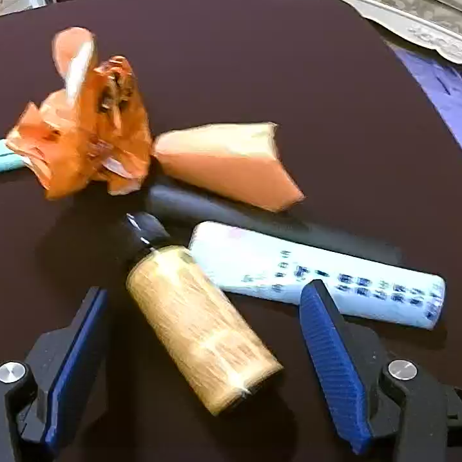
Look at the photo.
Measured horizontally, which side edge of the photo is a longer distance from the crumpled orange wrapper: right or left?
right
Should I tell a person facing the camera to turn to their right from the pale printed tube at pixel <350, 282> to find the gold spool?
yes
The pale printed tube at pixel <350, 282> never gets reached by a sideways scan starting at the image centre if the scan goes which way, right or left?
left
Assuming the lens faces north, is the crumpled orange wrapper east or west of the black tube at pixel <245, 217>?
west
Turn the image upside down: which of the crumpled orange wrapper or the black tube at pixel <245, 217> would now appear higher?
the black tube
